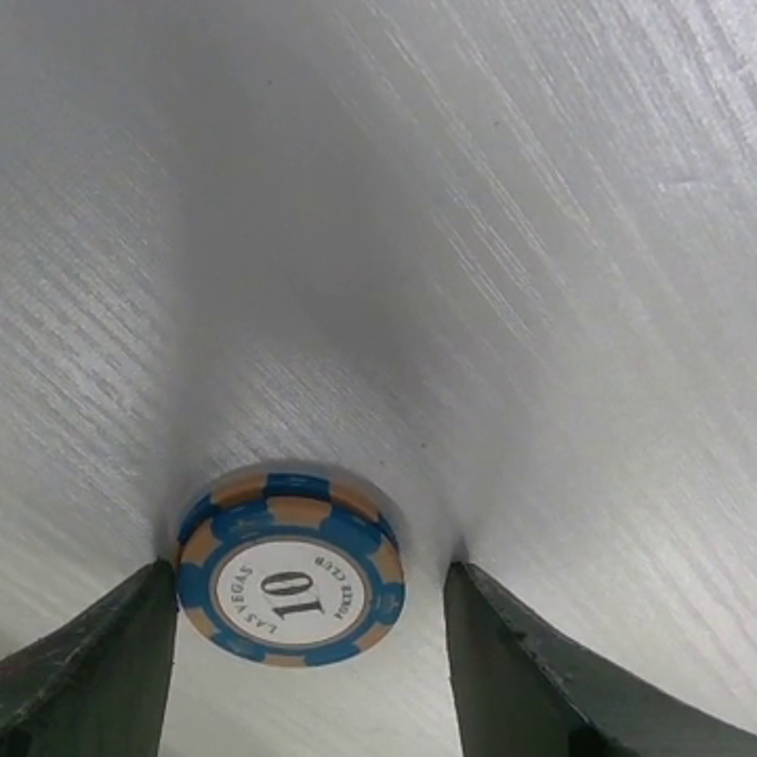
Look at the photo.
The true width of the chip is 37 millimeters.
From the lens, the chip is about 132 millimeters away.
